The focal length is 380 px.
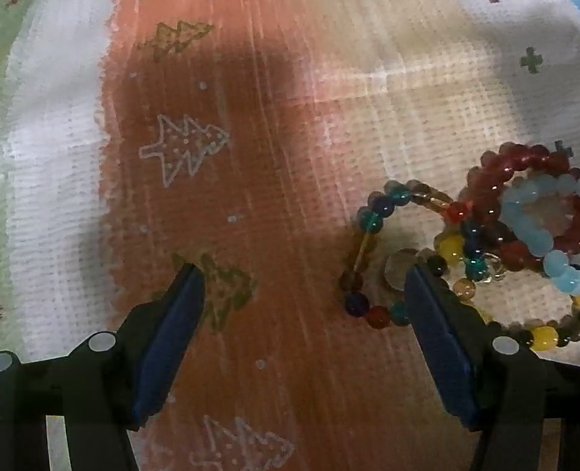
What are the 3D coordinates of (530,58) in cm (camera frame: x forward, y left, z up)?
(16.2, -13.6, 9.5)

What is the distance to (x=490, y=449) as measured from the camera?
50 millimetres

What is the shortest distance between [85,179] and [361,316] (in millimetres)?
140

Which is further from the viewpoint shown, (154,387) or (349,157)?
(349,157)

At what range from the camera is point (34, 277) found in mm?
153

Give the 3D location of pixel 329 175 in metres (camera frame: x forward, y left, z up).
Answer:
(0.159, -0.017, 0.026)

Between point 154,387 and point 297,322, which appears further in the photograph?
point 297,322

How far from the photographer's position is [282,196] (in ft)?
0.520

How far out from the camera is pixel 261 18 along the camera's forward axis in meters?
0.173

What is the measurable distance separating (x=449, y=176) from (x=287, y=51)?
9.9cm

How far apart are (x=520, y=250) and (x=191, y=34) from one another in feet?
0.628

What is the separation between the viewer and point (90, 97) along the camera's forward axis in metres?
0.165

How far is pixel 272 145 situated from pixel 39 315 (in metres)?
0.140

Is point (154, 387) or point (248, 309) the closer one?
point (154, 387)

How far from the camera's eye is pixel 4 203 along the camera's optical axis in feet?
0.521

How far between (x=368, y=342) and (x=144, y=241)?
0.102 metres

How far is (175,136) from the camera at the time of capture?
163 millimetres

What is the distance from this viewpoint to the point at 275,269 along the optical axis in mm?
152

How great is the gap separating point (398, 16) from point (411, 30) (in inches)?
0.46

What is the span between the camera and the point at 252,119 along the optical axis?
164 mm

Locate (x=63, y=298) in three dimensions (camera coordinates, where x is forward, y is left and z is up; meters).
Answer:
(0.150, 0.104, -0.033)
